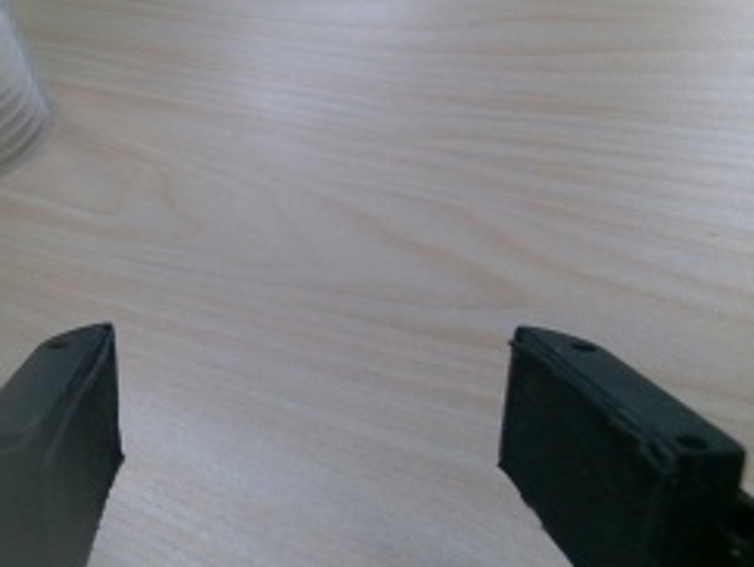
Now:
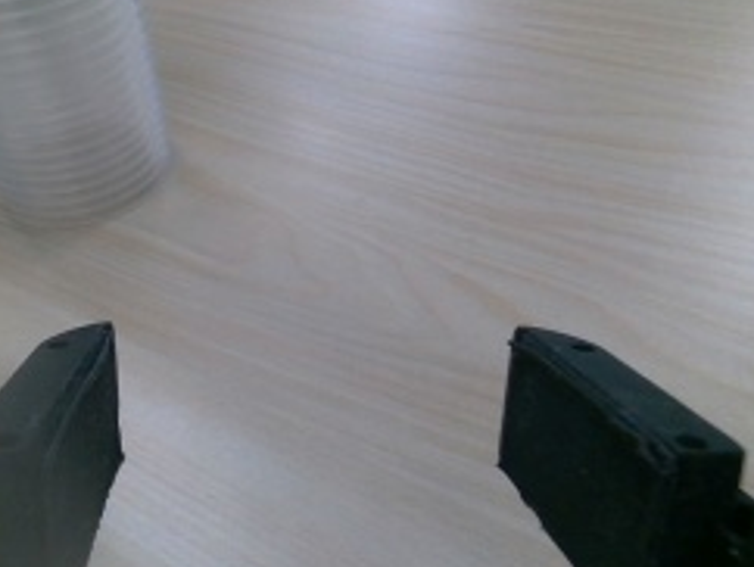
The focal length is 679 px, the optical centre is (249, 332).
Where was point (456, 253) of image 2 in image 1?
[331, 177]
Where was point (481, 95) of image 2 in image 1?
[360, 17]
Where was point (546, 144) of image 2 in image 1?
[423, 58]
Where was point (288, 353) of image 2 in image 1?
[163, 295]
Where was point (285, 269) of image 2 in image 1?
[162, 214]
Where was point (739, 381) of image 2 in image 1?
[605, 266]
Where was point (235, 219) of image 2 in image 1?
[114, 171]
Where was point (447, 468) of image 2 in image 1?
[317, 387]
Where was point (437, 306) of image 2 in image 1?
[311, 231]
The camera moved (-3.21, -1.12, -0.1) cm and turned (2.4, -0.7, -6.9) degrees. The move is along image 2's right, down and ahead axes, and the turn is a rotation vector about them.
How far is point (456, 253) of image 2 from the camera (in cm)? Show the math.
Same point in image 1: (331, 177)
Lens distortion: small
Without the rotation = (331, 177) rotated by (-2.4, 0.7, 6.9) degrees = (355, 218)
Parallax in x = 355 − 456 = -101 px
Pixels from centre = 355 − 249 = 106 px
Depth = (focal length × move right − pixels from centre × move ahead) ÷ parallax = (679 × (-3.21) − 106 × (-0.1)) ÷ (-101) = (-2179.59 − (-10.6)) ÷ (-101) = -2168.99 ÷ (-101) = 21.5 cm
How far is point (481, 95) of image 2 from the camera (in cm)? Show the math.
Same point in image 1: (360, 17)
Lens distortion: small
Without the rotation = (360, 17) rotated by (-2.4, 0.7, 6.9) degrees = (401, 66)
Parallax in x = 401 − 481 = -80 px
Pixels from centre = 401 − 249 = 152 px
Depth = (focal length × move right − pixels from centre × move ahead) ÷ parallax = (679 × (-3.21) − 152 × (-0.1)) ÷ (-80) = (-2179.59 − (-15.2)) ÷ (-80) = -2164.39 ÷ (-80) = 27.1 cm
